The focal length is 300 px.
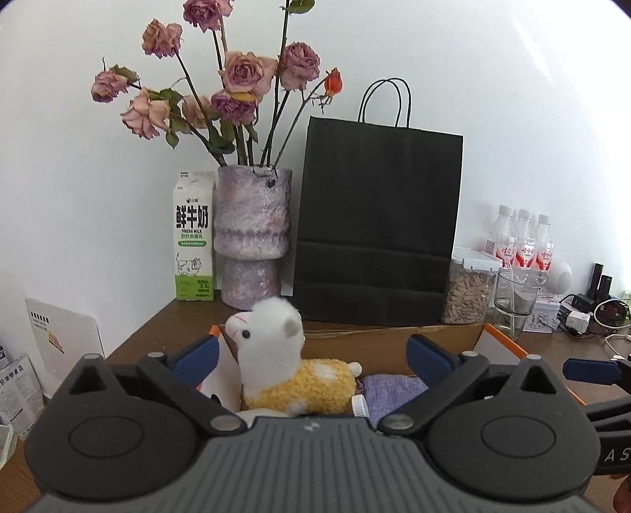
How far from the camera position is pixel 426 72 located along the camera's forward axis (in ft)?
1.531

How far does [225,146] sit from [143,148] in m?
0.271

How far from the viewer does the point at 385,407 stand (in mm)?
267

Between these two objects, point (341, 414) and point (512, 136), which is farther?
point (512, 136)

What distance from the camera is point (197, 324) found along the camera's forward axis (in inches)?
16.88

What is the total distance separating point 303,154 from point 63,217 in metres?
0.671

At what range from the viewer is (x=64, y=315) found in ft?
2.167

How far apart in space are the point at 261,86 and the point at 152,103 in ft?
0.506

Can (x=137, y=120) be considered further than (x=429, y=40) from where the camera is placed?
No

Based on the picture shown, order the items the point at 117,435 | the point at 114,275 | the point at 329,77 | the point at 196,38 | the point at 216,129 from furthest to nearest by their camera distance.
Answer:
the point at 114,275 > the point at 196,38 > the point at 216,129 > the point at 329,77 > the point at 117,435

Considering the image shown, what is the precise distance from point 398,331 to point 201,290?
1.170 feet

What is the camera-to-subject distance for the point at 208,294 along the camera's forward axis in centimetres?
51.3

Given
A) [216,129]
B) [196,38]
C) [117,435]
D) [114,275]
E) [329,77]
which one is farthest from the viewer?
[114,275]

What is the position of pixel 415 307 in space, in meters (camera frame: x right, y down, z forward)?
(0.171, 0.072, 0.469)

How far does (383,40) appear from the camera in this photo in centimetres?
45.3

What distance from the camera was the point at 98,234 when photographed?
0.590 meters

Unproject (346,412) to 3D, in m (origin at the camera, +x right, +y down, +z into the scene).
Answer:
(0.030, 0.135, 0.243)

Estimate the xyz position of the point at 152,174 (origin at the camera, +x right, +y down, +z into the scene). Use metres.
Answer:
(-0.347, -0.194, 0.549)

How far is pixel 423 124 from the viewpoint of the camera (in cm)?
49.7

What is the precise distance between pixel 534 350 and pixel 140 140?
88.3 cm

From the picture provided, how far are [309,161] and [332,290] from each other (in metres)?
0.206

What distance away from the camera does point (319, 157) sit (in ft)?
1.416

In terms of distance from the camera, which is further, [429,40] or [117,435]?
[429,40]
